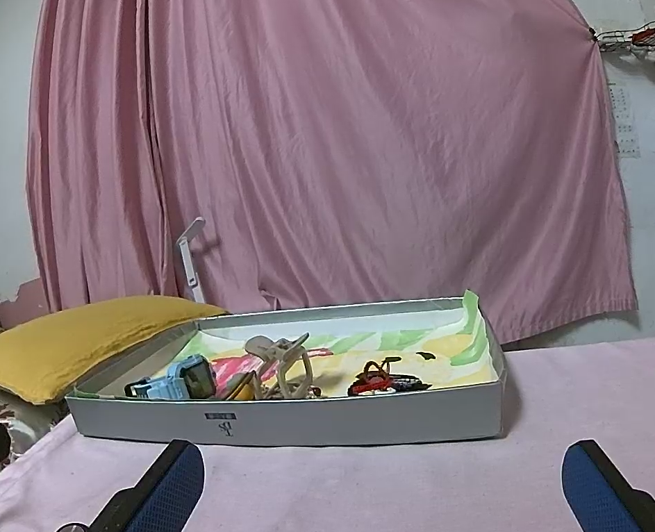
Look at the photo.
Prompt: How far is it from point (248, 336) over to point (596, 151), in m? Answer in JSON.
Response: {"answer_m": 1.257}

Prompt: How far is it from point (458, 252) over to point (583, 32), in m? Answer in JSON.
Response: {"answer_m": 0.913}

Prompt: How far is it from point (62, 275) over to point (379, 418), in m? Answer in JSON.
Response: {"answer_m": 2.066}

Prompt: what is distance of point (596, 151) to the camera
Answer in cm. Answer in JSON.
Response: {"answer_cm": 116.9}

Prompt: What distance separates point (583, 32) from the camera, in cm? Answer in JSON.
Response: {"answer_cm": 110.7}

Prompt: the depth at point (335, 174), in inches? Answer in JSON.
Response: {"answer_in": 55.9}

